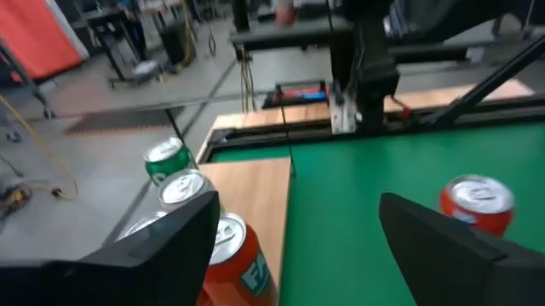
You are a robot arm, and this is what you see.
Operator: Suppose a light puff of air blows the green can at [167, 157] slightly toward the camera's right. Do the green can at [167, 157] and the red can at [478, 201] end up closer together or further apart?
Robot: Closer together
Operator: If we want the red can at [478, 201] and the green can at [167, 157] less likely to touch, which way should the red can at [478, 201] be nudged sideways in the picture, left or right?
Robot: Right
